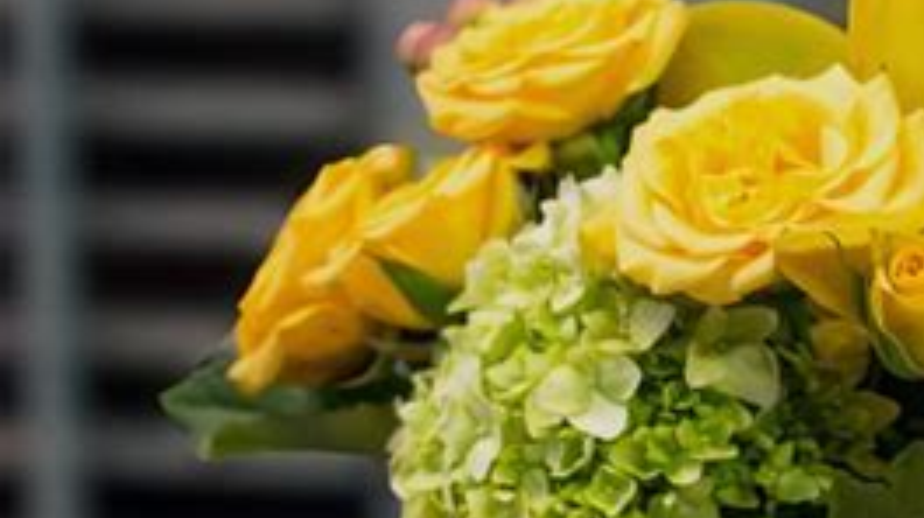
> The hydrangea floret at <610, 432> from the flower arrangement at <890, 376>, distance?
61 millimeters.
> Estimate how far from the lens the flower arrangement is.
1185 millimeters.
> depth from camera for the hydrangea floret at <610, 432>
1155 millimeters.
